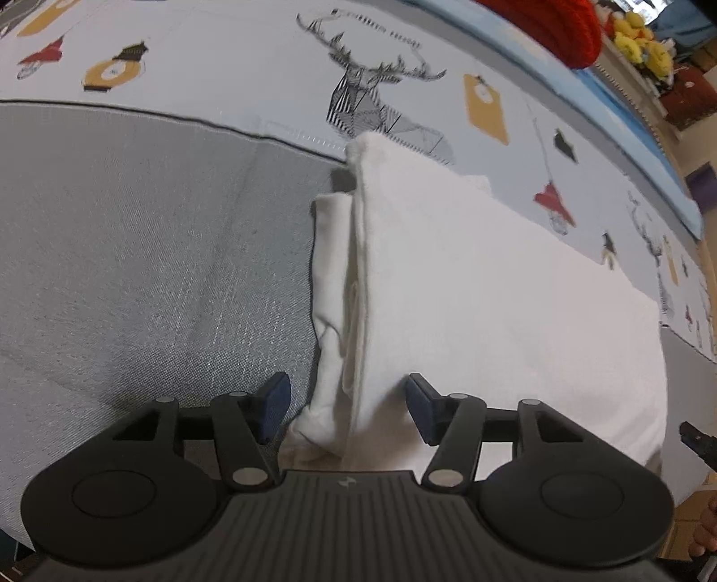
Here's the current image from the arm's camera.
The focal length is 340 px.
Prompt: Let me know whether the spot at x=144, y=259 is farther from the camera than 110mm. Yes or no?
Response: yes

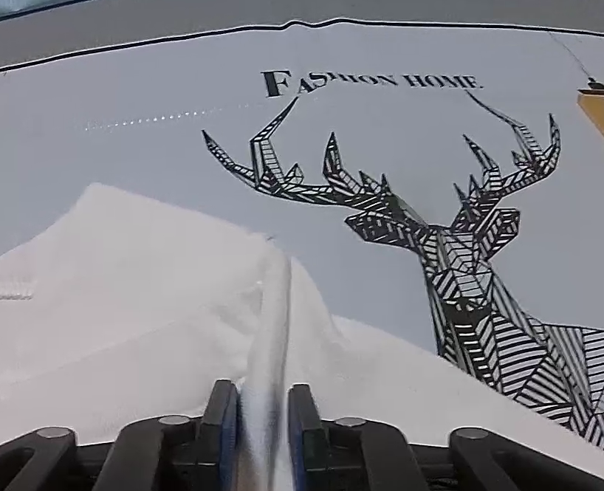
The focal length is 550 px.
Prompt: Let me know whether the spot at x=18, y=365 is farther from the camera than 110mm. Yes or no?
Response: yes

